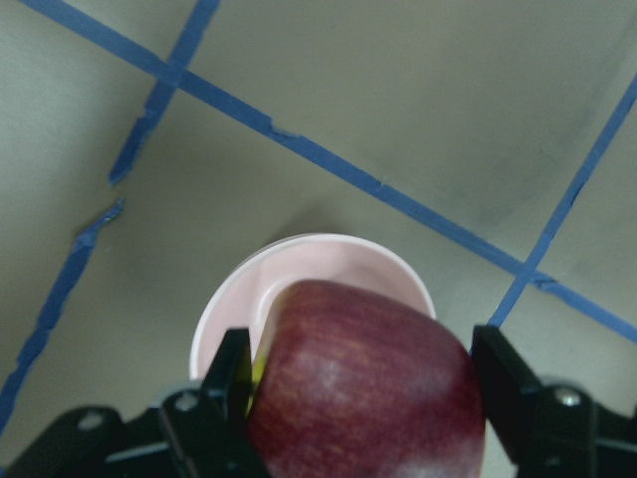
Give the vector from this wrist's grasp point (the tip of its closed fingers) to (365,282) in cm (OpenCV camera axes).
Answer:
(1.1, -1.3, 10.4)

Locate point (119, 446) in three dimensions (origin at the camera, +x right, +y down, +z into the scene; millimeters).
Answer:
(-40, 41, 91)

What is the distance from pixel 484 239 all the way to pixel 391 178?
0.244 feet

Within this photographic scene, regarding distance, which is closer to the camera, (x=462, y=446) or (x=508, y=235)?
(x=462, y=446)

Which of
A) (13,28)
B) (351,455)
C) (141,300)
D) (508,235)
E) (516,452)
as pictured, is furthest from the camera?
(508,235)

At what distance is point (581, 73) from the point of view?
0.281 m

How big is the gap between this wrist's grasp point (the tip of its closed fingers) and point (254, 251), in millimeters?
121

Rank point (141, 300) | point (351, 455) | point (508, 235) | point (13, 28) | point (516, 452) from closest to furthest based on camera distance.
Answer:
point (516, 452) → point (351, 455) → point (13, 28) → point (141, 300) → point (508, 235)

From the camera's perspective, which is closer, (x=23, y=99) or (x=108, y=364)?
(x=23, y=99)

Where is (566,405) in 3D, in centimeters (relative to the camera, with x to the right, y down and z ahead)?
(5.2, 3.7, 10.1)

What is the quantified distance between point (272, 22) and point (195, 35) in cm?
3.9

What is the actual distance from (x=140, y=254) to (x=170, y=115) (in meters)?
0.076

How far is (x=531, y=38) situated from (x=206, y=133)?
0.636 feet

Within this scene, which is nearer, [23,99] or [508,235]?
[23,99]

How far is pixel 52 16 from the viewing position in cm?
21.8

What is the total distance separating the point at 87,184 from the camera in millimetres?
238

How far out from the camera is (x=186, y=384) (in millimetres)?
112

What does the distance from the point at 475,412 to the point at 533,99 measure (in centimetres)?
23.4

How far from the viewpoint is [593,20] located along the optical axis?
27.5cm

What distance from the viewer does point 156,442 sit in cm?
9.3

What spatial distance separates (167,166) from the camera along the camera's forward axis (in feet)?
0.801

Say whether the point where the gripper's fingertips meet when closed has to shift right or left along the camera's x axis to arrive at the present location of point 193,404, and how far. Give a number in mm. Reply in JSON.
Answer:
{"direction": "left", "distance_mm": 41}

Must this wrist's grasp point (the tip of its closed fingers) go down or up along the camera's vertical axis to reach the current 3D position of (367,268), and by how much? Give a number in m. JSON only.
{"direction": "up", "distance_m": 0.022}

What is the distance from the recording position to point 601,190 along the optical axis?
0.303 metres

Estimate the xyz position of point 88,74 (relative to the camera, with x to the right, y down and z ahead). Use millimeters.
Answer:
(-116, -80, 227)

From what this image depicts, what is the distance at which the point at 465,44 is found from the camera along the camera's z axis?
0.861ft

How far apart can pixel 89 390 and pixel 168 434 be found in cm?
20.3
